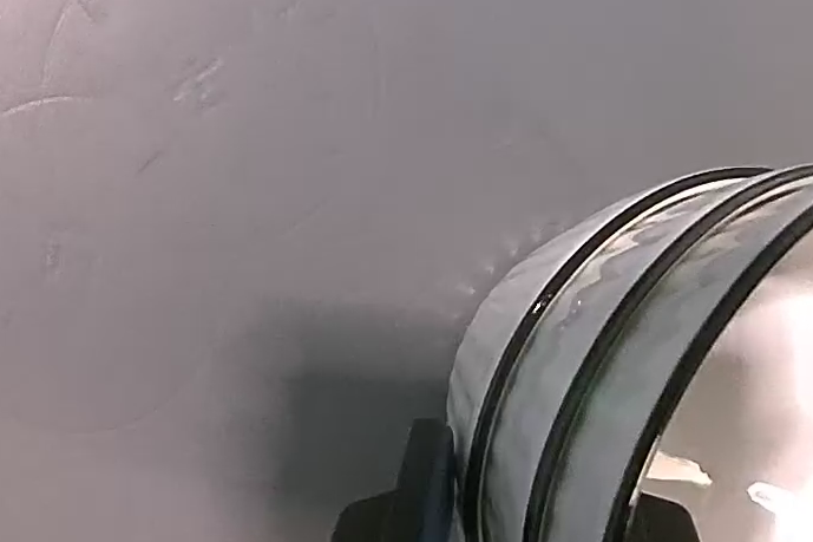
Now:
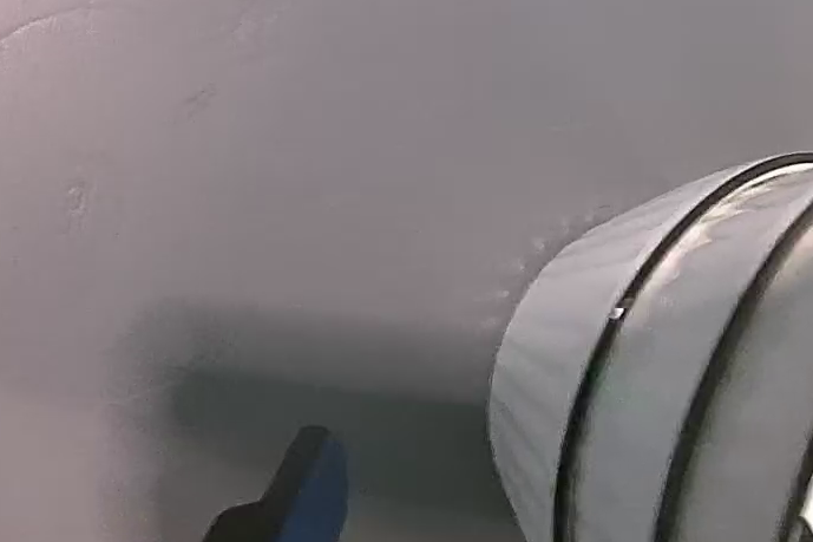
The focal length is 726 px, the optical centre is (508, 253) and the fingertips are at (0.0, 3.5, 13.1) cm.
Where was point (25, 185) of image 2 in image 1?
[8, 255]
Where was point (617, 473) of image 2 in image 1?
[514, 465]
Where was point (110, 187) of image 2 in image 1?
[83, 249]
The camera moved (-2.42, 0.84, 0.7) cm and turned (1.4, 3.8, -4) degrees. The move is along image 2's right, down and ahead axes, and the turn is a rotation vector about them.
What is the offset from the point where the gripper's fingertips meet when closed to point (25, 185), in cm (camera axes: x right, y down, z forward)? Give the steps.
In image 1: (8, 255)
Lens distortion: too large to triangulate
Estimated depth ≈ 11.5 cm
Right of the camera ≈ -9.2 cm
Down from the camera ≈ -1.3 cm
From the fingertips = (right, down, depth) − fingertips = (-9.2, -1.3, 11.5) − (0.0, 3.5, 13.1) = (-9.2, -4.8, -1.6) cm
If I closed now, would that point be between the fingertips? no
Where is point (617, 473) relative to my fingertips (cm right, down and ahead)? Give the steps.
In image 1: (514, 465)
Lens distortion: small
Corrected for the turn = (514, 465) rotated by (-1.4, -3.8, 4) degrees = (450, 483)
Disparity in x = 450 − 617 = -167 px
Pixels from centre = 450 − 508 = -58 px
Depth = (focal length × move right − pixels from centre × move ahead) ÷ disparity = (726 × (-2.42) − (-58) × 0.7) ÷ (-167) = (-1756.92 − (-40.6)) ÷ (-167) = -1716.32 ÷ (-167) = 10.3 cm
Right of the camera ≈ 1.6 cm
Down from the camera ≈ 3.3 cm
From the fingertips = (right, down, depth) − fingertips = (1.6, 3.3, 10.3) − (0.0, 3.5, 13.1) = (1.6, -0.2, -2.8) cm
If I closed now, would that point be between the fingertips? maybe
